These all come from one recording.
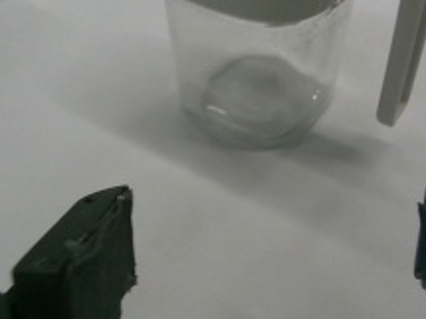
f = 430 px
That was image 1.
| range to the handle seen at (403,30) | 0.156 m |
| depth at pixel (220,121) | 0.218 m |
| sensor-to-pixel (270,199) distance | 0.192 m |
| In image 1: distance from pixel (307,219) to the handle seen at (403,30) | 0.083 m |
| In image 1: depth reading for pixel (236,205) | 0.191 m |
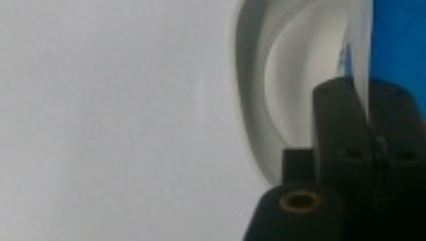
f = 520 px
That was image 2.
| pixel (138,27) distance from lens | 0.265 m |
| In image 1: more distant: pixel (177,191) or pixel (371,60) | pixel (371,60) |
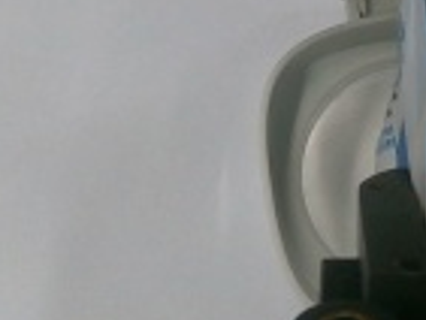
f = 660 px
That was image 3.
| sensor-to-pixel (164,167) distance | 0.269 m |
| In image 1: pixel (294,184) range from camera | 0.196 m |
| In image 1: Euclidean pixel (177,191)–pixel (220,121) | 0.044 m |
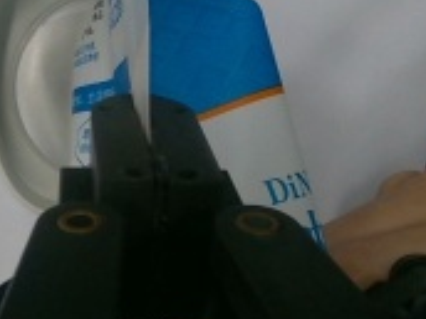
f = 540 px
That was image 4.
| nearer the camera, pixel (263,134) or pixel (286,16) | pixel (263,134) |
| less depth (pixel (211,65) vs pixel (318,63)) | pixel (211,65) |
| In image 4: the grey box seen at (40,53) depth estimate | 0.161 m |
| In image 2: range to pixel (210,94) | 0.259 m |
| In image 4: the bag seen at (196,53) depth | 0.141 m |
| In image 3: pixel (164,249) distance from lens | 0.266 m |
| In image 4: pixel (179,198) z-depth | 0.088 m |
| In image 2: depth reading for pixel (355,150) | 0.088 m |
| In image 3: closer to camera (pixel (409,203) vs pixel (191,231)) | pixel (409,203) |
